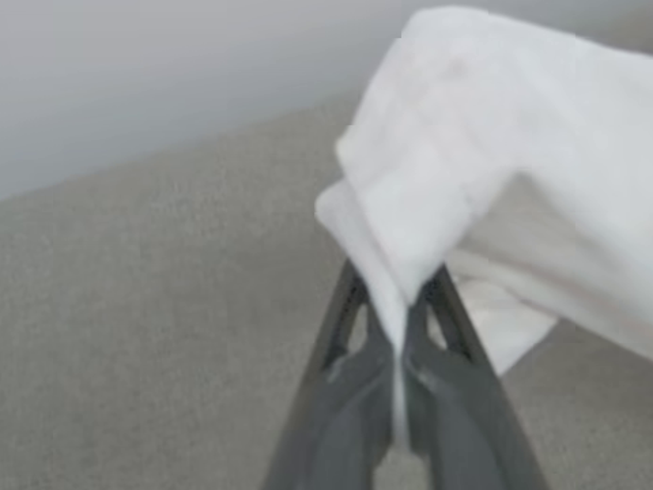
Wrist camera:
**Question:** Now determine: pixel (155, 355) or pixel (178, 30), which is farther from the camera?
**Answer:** pixel (178, 30)

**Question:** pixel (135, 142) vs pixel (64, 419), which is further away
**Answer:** pixel (135, 142)

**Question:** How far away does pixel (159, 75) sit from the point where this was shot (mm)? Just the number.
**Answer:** 511

